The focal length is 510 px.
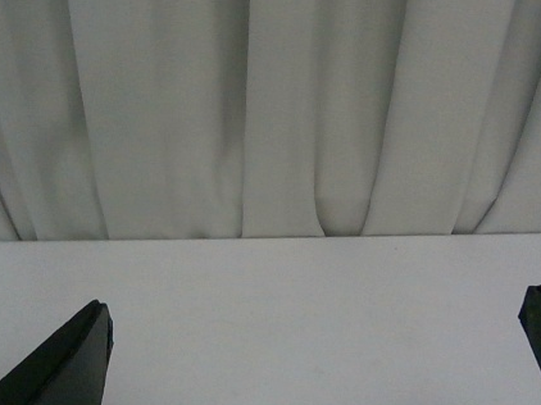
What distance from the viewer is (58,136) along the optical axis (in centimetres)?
47.5

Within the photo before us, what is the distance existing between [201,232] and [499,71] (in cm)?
32.5

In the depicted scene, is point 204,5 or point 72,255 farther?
point 72,255

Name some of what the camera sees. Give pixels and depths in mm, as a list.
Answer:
- white table (291, 363): 418 mm

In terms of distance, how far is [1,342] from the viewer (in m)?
0.43

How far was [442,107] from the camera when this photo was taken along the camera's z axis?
44.3cm

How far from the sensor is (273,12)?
39.2 cm

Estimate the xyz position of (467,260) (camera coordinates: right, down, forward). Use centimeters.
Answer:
(20.1, 6.0, 53.0)

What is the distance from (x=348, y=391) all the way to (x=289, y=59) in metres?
0.27

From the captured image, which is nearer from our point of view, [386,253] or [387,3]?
[387,3]

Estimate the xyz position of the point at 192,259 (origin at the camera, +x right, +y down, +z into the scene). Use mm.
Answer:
(-80, 59, 527)

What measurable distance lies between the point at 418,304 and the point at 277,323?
13.3 centimetres

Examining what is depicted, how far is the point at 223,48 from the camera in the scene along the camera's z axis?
424 millimetres

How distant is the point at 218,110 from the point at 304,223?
15.8 cm

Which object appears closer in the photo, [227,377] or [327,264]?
[227,377]

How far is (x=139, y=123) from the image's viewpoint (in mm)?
452

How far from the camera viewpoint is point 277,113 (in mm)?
449

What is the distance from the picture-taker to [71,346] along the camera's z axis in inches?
3.34
